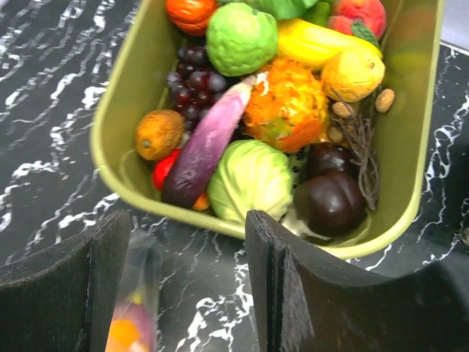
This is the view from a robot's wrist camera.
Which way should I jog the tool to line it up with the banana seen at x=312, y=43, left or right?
right
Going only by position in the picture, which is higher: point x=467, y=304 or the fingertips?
the fingertips
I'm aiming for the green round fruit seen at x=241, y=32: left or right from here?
right
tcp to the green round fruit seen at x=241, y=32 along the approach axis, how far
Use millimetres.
about 214 mm
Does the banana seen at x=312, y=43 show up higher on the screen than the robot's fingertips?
yes
